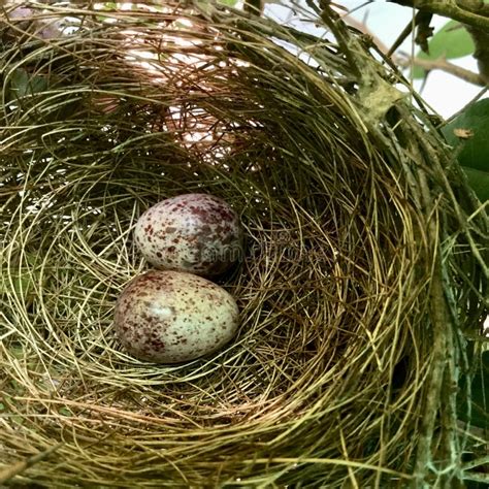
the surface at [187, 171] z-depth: 0.214 metres
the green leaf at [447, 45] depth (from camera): 0.227 metres
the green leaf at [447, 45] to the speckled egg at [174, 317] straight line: 0.089 metres
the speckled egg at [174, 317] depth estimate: 0.193 metres
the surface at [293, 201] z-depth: 0.202 metres
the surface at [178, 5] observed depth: 0.184 metres
